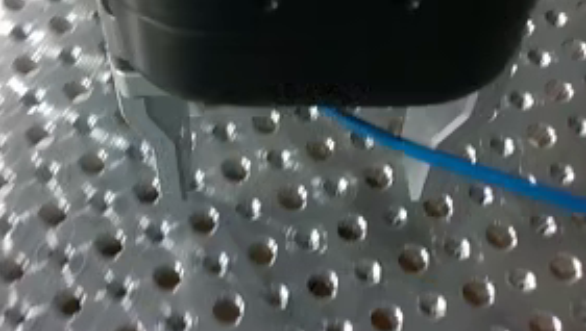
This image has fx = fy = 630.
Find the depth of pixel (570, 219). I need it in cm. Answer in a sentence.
The camera is separated from pixel (570, 219) by 20.1 centimeters.
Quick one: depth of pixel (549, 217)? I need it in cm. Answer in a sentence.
The camera is separated from pixel (549, 217) by 20.1 centimeters.
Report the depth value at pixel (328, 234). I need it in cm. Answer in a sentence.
The depth of pixel (328, 234) is 19.3 centimeters.
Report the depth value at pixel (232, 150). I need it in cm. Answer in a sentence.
Looking through the camera, pixel (232, 150) is about 20.2 centimeters away.
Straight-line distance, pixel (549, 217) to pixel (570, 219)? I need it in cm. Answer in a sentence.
Taking depth into account, pixel (549, 217) and pixel (570, 219) are 0.6 centimeters apart.
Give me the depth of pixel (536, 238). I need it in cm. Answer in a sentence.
Along the camera's viewing axis, pixel (536, 238) is 19.8 centimeters out.
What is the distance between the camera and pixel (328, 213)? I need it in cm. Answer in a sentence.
The depth of pixel (328, 213) is 19.6 centimeters.
